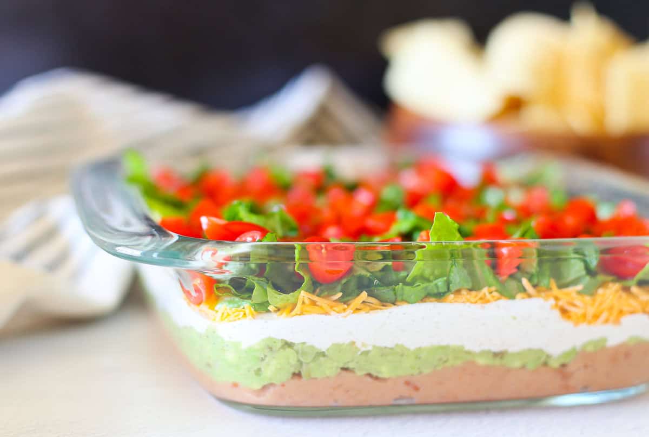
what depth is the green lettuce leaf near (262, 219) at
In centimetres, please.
Approx. 41 centimetres
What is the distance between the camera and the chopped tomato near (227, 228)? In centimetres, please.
Approx. 39 centimetres
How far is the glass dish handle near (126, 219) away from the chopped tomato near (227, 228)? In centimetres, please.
Approx. 4 centimetres
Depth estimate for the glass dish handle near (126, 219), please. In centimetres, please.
Approx. 40 centimetres
